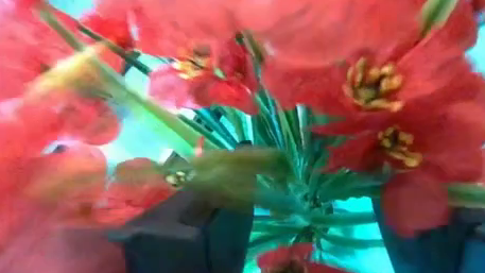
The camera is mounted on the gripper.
gripper aim correction toward the blossoms at 384,83 ... right by 1.3 centimetres and up by 3.2 centimetres
